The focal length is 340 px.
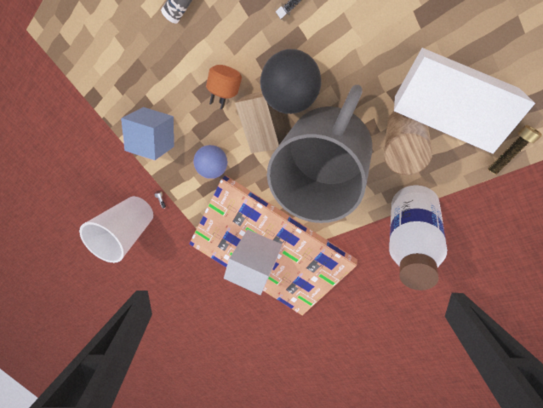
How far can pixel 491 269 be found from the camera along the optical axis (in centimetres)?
38.5

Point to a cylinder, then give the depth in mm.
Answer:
(407, 145), 264 mm

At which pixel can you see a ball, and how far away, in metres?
[290, 81], 0.287 metres

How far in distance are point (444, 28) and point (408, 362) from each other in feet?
1.494

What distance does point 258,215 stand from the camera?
43.4 centimetres

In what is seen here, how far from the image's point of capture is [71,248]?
637mm

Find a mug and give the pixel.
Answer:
(322, 164)

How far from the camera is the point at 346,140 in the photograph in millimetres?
286

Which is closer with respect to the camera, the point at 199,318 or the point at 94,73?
the point at 94,73

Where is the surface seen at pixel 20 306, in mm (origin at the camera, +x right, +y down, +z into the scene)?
(-642, 260, 858)

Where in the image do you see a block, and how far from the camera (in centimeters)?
(460,100), 26.5 centimeters

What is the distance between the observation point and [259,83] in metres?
0.353

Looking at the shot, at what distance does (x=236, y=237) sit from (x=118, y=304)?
0.386m

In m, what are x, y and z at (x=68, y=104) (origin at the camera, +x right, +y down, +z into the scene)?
(-0.272, -0.133, 0.451)

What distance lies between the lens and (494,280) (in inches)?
15.40

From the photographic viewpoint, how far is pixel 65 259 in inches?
26.20

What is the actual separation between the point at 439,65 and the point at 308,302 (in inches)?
13.86

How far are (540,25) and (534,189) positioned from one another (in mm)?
147

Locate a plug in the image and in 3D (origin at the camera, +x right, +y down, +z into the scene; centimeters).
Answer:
(223, 83), at (-4.7, -11.9, 33.0)

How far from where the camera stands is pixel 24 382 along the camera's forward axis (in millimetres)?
1205

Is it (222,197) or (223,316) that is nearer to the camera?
(222,197)

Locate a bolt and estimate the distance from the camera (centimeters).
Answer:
(286, 8), 30.0 centimeters

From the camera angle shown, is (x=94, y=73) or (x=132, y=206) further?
(x=132, y=206)
